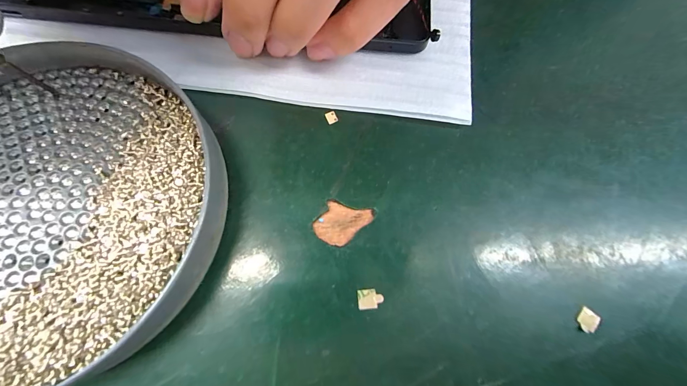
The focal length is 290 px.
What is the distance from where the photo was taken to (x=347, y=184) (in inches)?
4.36

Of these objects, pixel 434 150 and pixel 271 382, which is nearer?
pixel 271 382

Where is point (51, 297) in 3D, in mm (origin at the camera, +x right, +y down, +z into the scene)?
(-88, 32, 88)

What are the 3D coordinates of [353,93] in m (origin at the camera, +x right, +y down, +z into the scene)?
(0.004, -0.041, 0.121)

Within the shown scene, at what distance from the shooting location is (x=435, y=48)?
0.426 ft

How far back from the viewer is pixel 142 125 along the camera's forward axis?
4.24 inches

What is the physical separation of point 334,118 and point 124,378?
0.113m

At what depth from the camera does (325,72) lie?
0.410 feet

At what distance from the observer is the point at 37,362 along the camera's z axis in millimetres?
82

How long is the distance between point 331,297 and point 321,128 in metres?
0.065

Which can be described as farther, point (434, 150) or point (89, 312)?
point (434, 150)

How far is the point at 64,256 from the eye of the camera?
0.306 feet

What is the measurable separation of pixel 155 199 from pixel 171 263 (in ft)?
0.072

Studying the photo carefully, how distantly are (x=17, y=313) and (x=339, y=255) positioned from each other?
9.8 centimetres

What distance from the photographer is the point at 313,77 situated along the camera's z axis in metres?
0.124

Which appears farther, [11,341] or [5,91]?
[5,91]

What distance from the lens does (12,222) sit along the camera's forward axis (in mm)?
96

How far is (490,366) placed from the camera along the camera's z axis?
9.4 centimetres

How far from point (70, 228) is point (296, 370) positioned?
0.087m

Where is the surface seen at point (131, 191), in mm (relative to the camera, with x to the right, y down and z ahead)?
(-71, 0, 98)

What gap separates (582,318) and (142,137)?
0.166 meters
